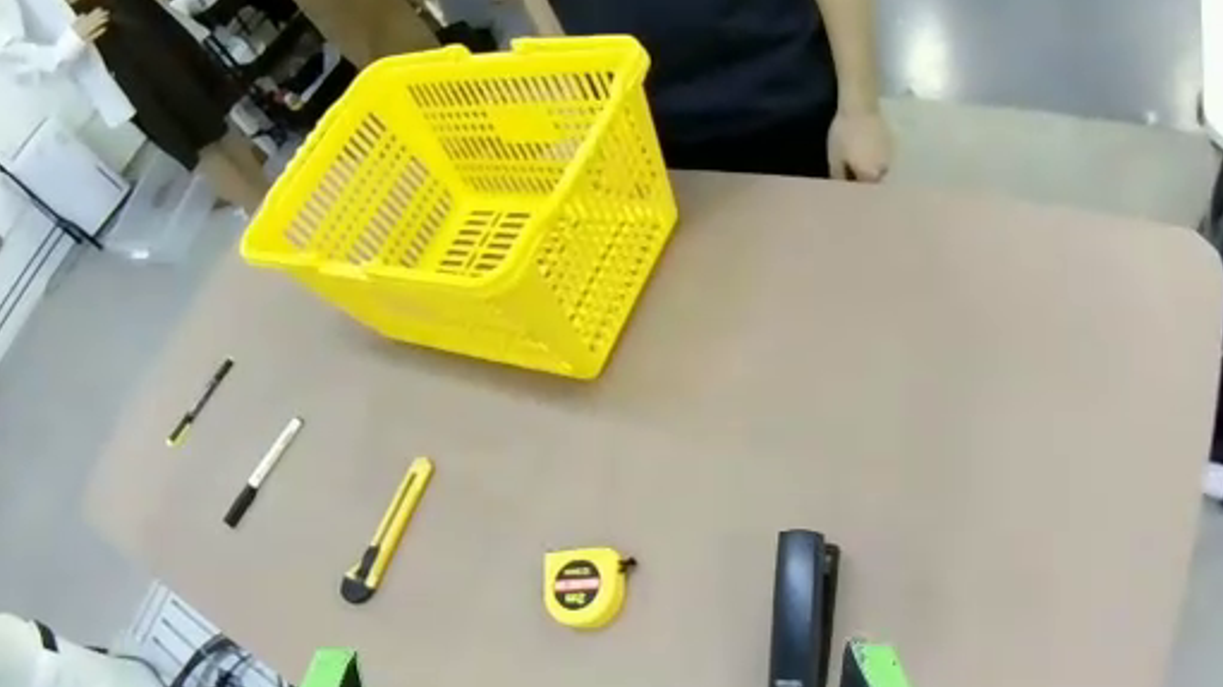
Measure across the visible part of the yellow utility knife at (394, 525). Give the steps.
Real span ≈ 14.3 cm
Opposite edges: (350, 602), (431, 463)
Span in pixels = √((431 - 350)² + (602 - 463)²) = 161 px
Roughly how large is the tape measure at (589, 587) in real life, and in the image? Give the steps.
Real span ≈ 5.9 cm
Opposite edges: (589, 549), (589, 628)
Span in pixels = 628 - 549 = 79 px
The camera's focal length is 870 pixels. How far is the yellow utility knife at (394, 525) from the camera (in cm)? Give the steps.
Depth = focal length · real span / span in pixels = 870 · 14.3 / 161 = 77.3 cm
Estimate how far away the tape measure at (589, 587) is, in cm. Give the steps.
Depth = focal length · real span / span in pixels = 870 · 5.9 / 79 = 65.0 cm
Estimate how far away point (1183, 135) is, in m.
1.58
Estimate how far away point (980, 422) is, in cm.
57.1
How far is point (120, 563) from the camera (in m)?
2.25
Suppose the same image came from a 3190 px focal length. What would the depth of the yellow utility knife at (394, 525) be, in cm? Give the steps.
Depth = focal length · real span / span in pixels = 3190 · 14.3 / 161 = 283.3 cm
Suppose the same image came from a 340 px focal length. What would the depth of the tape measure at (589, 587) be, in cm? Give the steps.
Depth = focal length · real span / span in pixels = 340 · 5.9 / 79 = 25.4 cm
